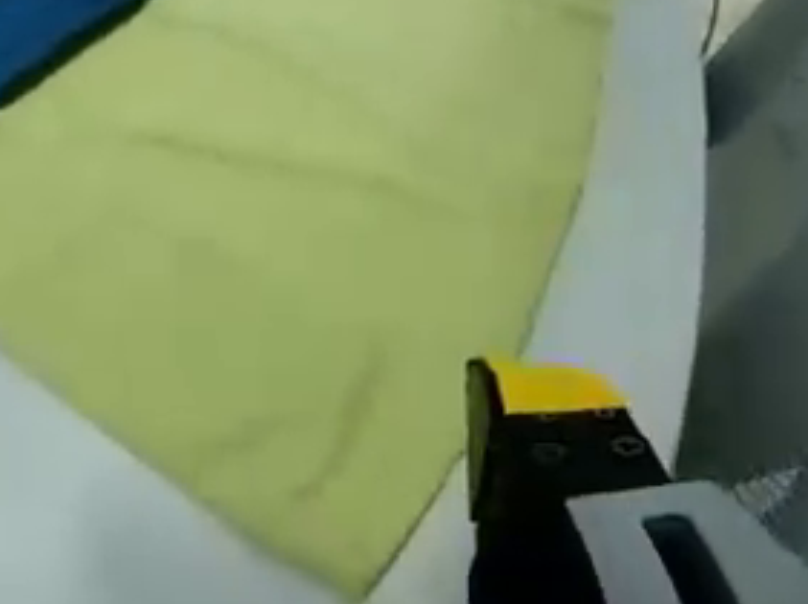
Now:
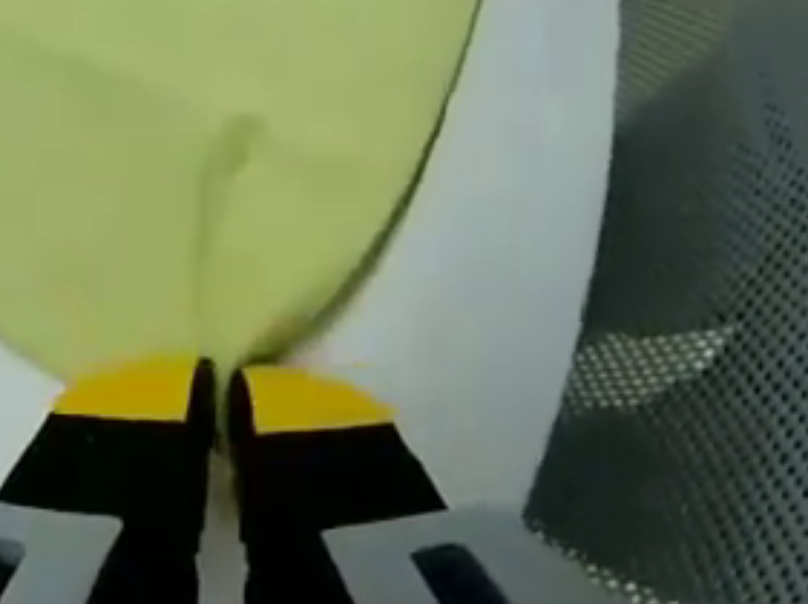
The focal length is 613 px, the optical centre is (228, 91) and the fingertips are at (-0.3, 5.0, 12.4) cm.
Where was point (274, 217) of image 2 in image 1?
[403, 422]
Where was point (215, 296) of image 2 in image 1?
[359, 484]
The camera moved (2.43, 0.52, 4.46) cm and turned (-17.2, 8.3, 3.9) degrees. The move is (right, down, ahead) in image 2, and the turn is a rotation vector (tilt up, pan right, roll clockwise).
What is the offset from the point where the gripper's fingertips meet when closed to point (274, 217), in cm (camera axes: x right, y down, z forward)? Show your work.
Match in image 1: (403, 422)
Lens distortion: too large to triangulate
Estimated depth ≈ 14.2 cm
Right of the camera = (x − centre x) × depth / focal length = (274 − 228) × 14.2 / 613 = 1.1 cm
Down from the camera = (y − centre y) × depth / focal length = (217 − 91) × 14.2 / 613 = 2.9 cm
Offset = (right, down, depth) − fingertips = (1.1, 2.9, 14.2) − (-0.3, 5.0, 12.4) = (1.4, -2.1, 1.8) cm
Would closing now pinch that exact spot? no
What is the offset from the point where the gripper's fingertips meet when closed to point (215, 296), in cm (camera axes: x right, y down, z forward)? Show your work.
Match in image 1: (359, 484)
Lens distortion: too large to triangulate
Estimated depth ≈ 13.2 cm
Right of the camera ≈ -0.3 cm
Down from the camera ≈ 4.6 cm
Offset = (right, down, depth) − fingertips = (-0.3, 4.6, 13.2) − (-0.3, 5.0, 12.4) = (0.0, -0.4, 0.8) cm
Would closing now pinch that exact spot? maybe
